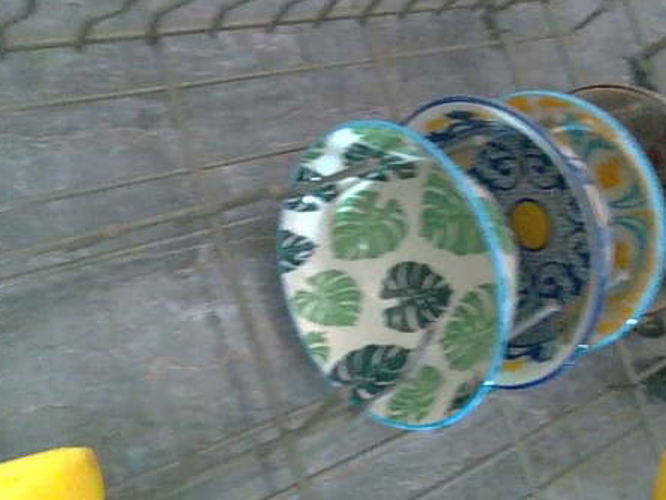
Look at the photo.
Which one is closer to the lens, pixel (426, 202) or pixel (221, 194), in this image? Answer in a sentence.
The nearer one is pixel (426, 202).

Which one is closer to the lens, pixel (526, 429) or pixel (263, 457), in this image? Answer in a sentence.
The nearer one is pixel (263, 457).

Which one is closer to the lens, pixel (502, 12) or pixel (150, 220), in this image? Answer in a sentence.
The nearer one is pixel (150, 220).

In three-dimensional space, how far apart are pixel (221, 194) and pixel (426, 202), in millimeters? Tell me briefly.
Straight line: 106 millimeters.

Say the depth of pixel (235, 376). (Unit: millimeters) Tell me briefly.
280 millimeters.

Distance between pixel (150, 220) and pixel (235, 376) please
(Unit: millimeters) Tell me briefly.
Close to 83 millimeters.

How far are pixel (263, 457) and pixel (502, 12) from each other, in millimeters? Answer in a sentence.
I'd say 327 millimeters.

